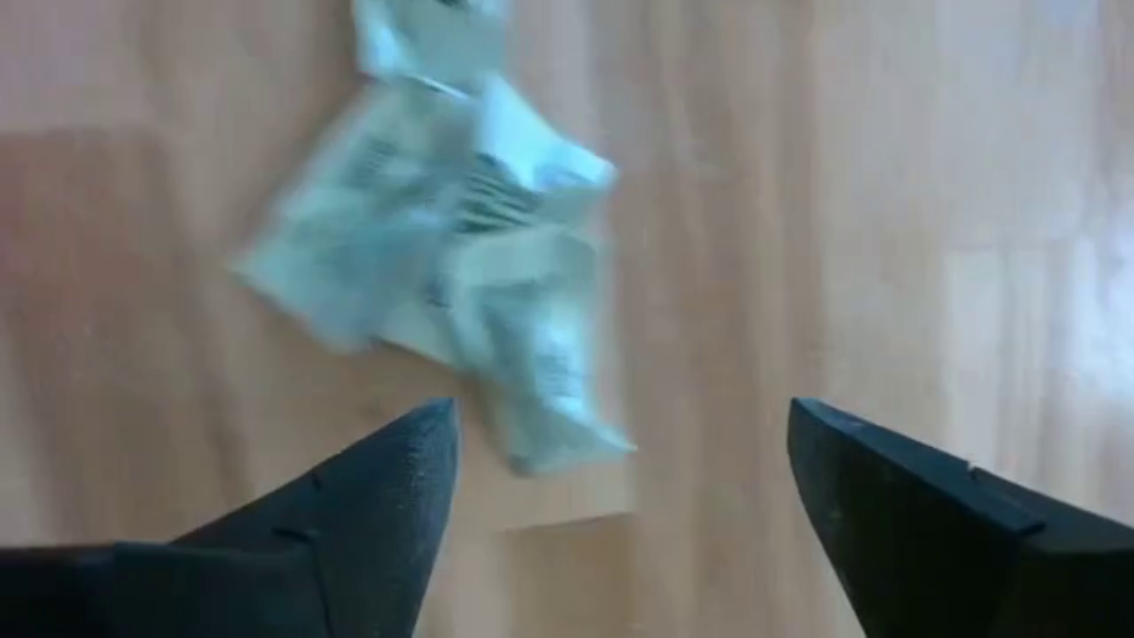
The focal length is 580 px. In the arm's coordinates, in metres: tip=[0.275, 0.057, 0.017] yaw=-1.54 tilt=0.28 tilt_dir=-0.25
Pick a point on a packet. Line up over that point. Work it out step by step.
Packet: pixel (344, 254)
Spot straight below the gripper: (611, 386)
Gap right in the image ≈ -0.059 m
Gap up in the image ≈ 0.032 m
Image right, in the arm's axes = (cos(yaw), sin(yaw)) = (cos(-1.54), sin(-1.54)) = (0.031, -1.000)
Image up, in the arm's axes = (-sin(yaw), cos(yaw)) = (1.000, 0.031)
Move = gap right · image right + gap up · image up = -0.059 · (0.031, -1.000) + 0.032 · (1.000, 0.031) = (0.030, 0.060) m
Goal = tip + move = (0.275, 0.057) + (0.030, 0.060) = (0.305, 0.117) m
Length of the move = √(0.030² + 0.060²) = 0.067 m
Lined up to begin with (within 0.02 m)? 0.067 ≥ 0.02, so no
